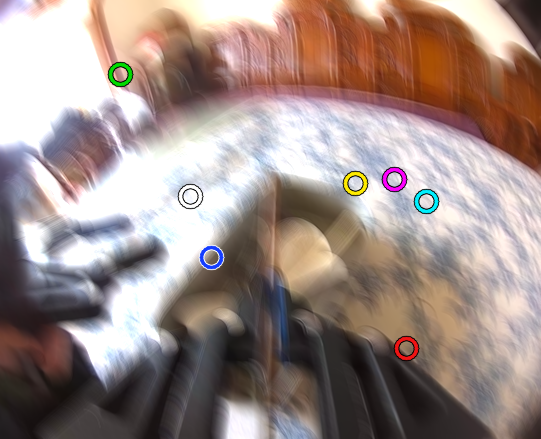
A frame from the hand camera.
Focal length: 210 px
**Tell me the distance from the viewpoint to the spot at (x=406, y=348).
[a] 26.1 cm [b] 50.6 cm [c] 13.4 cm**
[c]

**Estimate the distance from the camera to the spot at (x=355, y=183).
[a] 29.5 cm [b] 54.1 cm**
[a]

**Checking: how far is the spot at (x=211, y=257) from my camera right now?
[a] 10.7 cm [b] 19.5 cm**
[b]

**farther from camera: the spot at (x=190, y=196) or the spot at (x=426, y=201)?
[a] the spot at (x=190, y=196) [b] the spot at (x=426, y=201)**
[a]

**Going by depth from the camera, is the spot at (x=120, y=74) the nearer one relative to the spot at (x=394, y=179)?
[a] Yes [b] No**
[b]

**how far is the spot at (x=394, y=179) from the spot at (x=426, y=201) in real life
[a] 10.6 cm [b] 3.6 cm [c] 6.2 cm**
[c]

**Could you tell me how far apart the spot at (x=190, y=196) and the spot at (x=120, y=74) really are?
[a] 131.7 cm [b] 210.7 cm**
[b]

